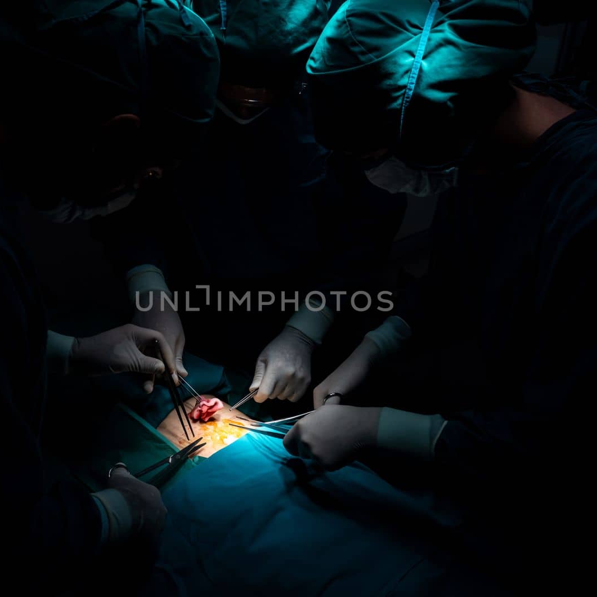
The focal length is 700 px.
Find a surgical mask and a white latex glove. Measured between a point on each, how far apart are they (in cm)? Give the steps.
Surgical mask: at (88, 212), depth ≈ 94.0 cm
White latex glove: at (122, 352), depth ≈ 105.0 cm
Gap across the image ≈ 19.7 cm
Depth gap = 105.0 − 94.0 = 11.0 cm
Straight-line distance = √(gap across the image² + depth gap²) = √(19.7² + 11.0²) = 22.6 cm
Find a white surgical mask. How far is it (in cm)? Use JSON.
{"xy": [411, 178], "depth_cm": 91.5}
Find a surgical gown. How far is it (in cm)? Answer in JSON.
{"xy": [551, 344], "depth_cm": 75.5}
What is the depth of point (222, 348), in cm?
124.4
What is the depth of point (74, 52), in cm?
69.6
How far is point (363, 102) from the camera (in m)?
0.796
